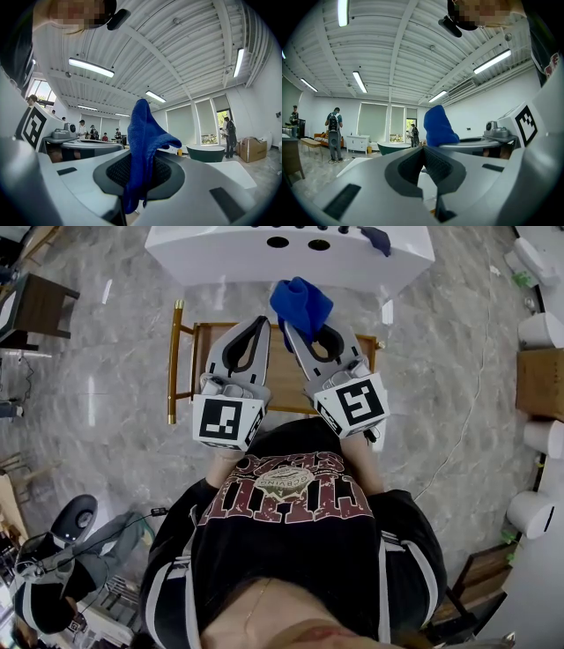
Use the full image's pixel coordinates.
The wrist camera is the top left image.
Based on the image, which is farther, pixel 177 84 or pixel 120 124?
pixel 120 124

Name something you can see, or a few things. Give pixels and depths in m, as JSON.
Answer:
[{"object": "cloth", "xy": [144, 141], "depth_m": 0.095}]

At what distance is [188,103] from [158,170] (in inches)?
160.89

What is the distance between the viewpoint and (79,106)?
10.030 feet

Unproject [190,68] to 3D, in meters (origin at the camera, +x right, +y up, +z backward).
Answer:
(1.490, 1.352, -1.605)

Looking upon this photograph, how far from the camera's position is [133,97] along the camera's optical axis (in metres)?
2.994

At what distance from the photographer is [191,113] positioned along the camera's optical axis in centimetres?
309.3

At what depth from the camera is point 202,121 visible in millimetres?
2626

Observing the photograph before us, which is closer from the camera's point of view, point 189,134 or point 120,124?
point 189,134

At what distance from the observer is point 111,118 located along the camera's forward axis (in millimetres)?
4814

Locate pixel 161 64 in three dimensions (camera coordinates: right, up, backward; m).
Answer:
(0.555, 1.334, -1.628)

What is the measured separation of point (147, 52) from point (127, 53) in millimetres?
466

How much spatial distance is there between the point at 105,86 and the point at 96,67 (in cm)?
105.5

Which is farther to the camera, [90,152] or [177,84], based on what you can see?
[177,84]

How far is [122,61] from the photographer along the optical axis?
153.7 cm

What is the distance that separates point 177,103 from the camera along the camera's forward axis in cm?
346.2

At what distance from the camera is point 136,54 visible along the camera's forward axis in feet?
4.462

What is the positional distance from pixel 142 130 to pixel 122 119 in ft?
17.211
